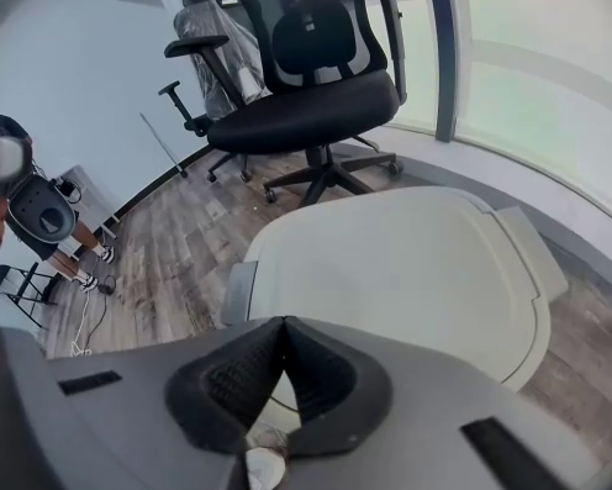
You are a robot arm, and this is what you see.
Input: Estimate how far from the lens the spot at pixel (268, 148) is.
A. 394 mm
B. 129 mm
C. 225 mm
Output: A
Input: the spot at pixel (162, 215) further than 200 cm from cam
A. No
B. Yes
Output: A
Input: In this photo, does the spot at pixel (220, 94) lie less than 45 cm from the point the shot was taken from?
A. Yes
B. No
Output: B
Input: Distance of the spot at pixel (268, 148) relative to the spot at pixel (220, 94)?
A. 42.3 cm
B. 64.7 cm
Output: B
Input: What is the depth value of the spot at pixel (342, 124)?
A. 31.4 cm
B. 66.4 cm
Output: A
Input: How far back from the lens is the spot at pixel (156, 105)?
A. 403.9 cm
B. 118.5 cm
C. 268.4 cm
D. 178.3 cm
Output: B
